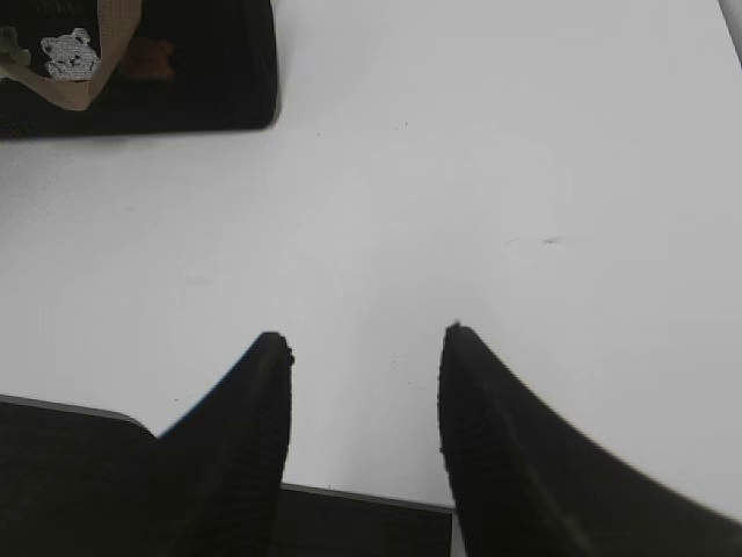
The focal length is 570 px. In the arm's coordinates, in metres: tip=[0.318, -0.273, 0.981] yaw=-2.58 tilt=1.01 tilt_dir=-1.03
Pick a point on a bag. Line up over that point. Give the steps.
Bag: pixel (63, 46)
Going straight down, the gripper lands at: (354, 528)
Gap right in the picture ≈ -0.192 m
Gap up in the picture ≈ 0.283 m
Picture right, in the arm's axes = (cos(yaw), sin(yaw)) = (cos(-2.58), sin(-2.58)) = (-0.846, -0.533)
Picture up, in the arm's axes = (-sin(yaw), cos(yaw)) = (0.533, -0.846)
Move = gap right × picture right + gap up × picture up = -0.192 × (-0.846, -0.533) + 0.283 × (0.533, -0.846) = (0.313, -0.137) m
New position = tip + move = (0.318, -0.273) + (0.313, -0.137) = (0.631, -0.410) m
Length of the move = √(0.313² + (-0.137)²) = 0.342 m
Already lined up (within 0.02 m)? 0.342 ≥ 0.02, so no
